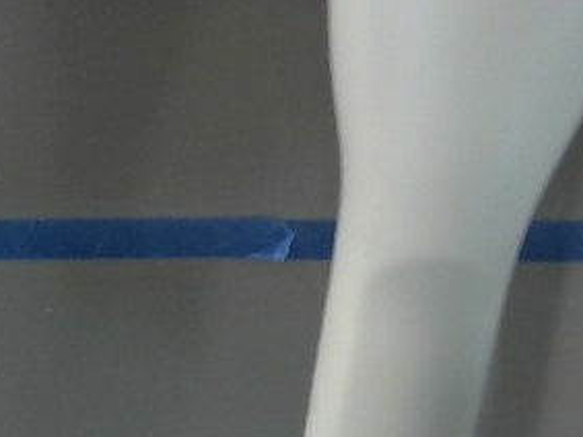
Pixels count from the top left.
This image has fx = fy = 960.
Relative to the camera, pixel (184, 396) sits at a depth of 219 millimetres.
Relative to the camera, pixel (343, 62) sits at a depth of 120 millimetres.
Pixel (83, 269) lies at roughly 200 millimetres from the camera.
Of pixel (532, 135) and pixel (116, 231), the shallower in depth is pixel (532, 135).
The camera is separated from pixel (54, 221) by 194 millimetres.
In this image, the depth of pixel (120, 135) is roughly 182 millimetres.
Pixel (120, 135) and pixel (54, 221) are 25 millimetres apart.
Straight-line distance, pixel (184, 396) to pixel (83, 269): 40 millimetres.
